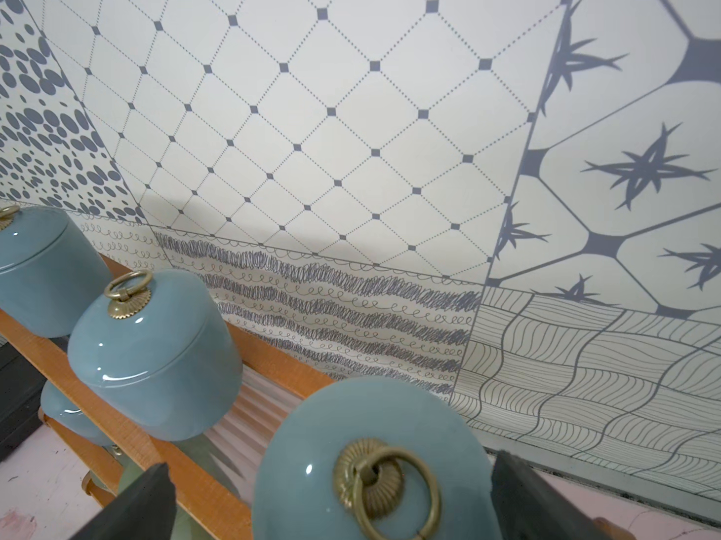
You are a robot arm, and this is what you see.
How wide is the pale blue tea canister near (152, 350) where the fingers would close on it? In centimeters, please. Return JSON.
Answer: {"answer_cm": 9.6}
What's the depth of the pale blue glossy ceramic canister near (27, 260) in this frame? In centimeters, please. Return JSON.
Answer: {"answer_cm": 23.3}
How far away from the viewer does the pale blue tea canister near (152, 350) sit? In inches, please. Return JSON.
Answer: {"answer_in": 6.4}
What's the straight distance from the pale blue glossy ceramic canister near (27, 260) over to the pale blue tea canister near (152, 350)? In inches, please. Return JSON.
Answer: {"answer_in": 6.0}
